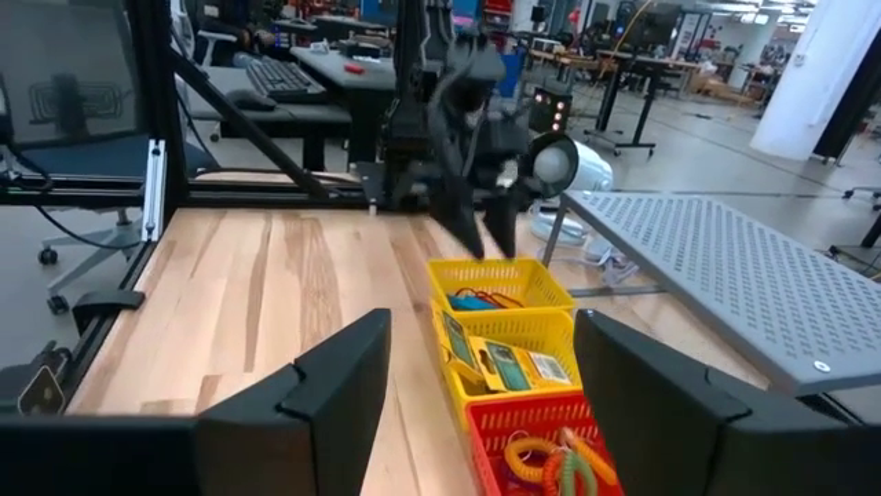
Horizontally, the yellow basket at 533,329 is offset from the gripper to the right.
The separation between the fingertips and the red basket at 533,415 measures 302 mm.
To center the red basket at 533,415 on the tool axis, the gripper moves 68 mm right and 207 mm down.
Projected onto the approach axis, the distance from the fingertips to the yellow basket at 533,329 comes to 332 mm.
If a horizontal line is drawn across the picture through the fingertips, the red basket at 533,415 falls below it.
